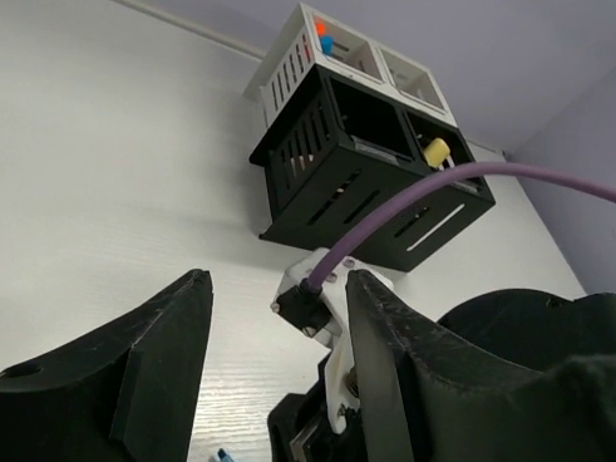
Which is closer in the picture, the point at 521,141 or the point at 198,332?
the point at 198,332

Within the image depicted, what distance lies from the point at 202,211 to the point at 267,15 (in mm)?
337

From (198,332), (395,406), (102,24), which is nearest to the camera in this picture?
(395,406)

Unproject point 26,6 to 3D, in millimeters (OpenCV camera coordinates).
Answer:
(-270, -215, 459)

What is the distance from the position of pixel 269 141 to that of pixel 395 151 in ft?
0.42

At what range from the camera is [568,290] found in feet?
2.43

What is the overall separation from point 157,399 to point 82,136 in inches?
14.46

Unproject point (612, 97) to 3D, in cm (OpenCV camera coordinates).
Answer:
(52.4, -23.0, 84.5)

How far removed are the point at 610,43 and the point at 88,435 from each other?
0.96 meters

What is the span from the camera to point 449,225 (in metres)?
0.48

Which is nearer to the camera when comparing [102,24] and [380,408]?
[380,408]

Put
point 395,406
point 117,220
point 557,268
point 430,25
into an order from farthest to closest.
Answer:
point 557,268, point 430,25, point 117,220, point 395,406

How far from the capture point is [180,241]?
0.40m

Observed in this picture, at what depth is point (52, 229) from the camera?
344 mm

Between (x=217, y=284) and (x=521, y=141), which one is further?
(x=521, y=141)

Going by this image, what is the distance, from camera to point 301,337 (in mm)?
411

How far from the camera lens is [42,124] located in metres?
0.39

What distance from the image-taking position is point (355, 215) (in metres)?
0.44

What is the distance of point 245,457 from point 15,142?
0.29 m

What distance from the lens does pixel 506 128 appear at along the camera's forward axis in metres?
0.93

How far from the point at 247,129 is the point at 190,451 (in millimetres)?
339

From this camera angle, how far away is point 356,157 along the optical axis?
0.38 metres

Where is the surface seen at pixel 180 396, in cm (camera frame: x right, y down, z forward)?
(-3.0, 3.8, 11.2)
